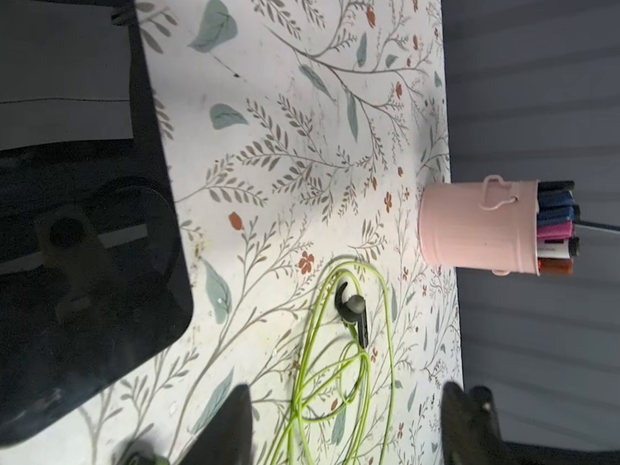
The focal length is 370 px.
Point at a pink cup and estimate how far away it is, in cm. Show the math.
Location: (476, 223)
Endpoints: (477, 183), (478, 268)
Apparent size = sqrt((478 - 477)**2 + (268 - 183)**2) = 85 px
True size ~ 8.4 cm
Depth = focal length * true size / apparent size = 370 * 8.4 / 85 = 36.6 cm
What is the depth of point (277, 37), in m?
0.210
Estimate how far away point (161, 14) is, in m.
0.150
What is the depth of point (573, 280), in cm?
51.7
